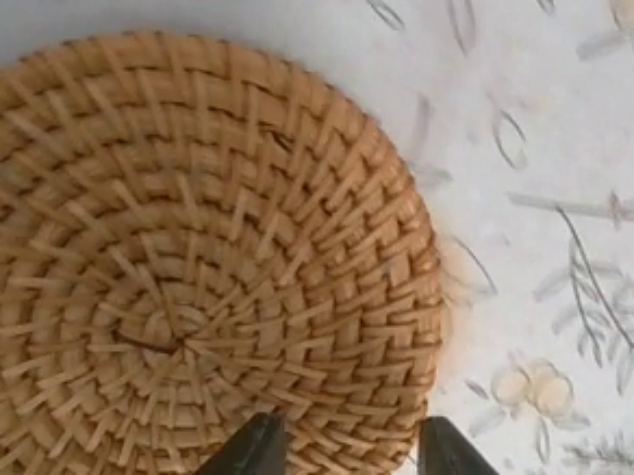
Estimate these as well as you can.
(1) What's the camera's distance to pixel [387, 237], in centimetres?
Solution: about 15 cm
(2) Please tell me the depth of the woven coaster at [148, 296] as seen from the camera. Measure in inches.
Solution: about 5 in
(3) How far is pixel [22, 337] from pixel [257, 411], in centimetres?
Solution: about 4 cm
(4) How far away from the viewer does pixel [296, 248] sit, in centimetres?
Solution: about 14 cm
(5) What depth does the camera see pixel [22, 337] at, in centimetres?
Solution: about 13 cm
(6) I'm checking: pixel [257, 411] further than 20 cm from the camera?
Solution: no
